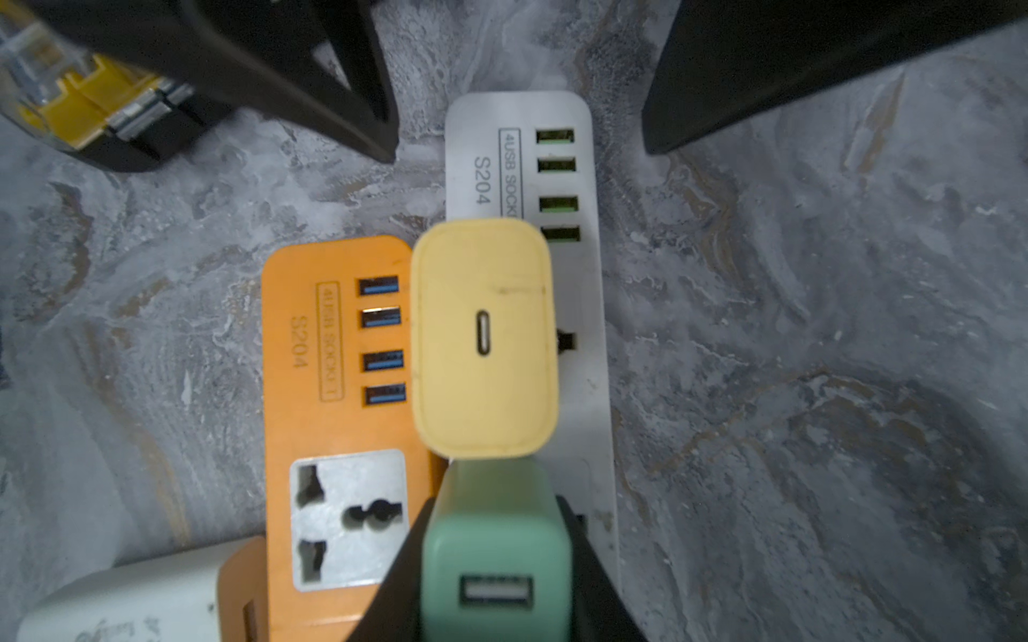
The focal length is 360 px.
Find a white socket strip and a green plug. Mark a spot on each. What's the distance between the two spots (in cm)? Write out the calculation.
White socket strip: at (579, 388), depth ≈ 11.4 cm
Green plug: at (495, 533), depth ≈ 6.4 cm
Gap in the image plane ≈ 3.0 cm
Depth gap = 11.4 - 6.4 = 5.0 cm
Straight-line distance = √(gap in the image plane² + depth gap²) = √(3.0² + 5.0²) = 5.8 cm
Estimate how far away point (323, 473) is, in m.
0.10
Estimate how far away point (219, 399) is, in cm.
12.9
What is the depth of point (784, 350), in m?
0.14
